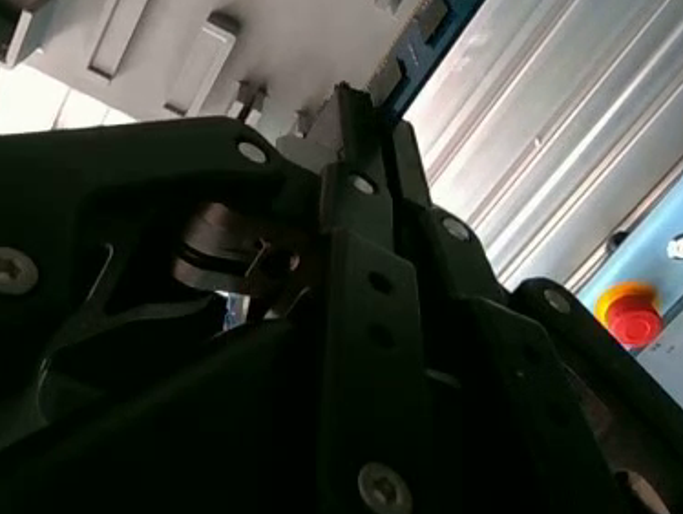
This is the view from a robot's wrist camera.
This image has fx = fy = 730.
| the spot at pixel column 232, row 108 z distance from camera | 361 millimeters |
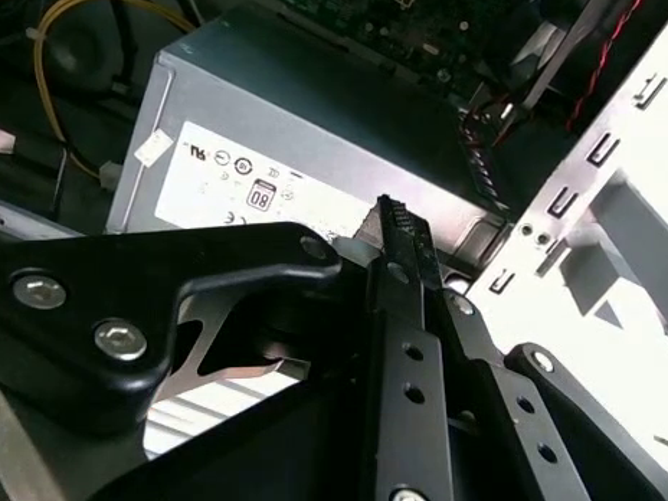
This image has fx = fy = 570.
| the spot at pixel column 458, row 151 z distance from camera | 262 millimeters |
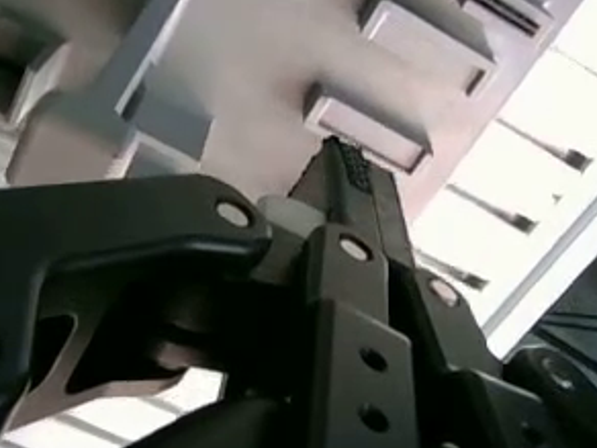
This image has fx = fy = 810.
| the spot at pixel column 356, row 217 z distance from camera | 140 millimeters |
